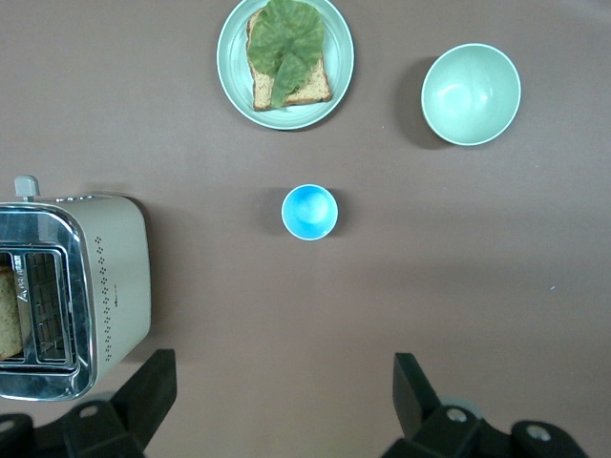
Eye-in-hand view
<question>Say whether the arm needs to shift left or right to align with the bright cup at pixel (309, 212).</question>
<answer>right</answer>
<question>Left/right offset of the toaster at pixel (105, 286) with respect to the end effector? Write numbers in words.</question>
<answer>two hundred fifty millimetres to the left</answer>
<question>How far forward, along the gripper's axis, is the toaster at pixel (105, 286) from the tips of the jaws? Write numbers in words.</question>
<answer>three hundred four millimetres</answer>
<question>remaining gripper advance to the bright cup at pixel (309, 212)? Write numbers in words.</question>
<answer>four hundred twenty-four millimetres</answer>
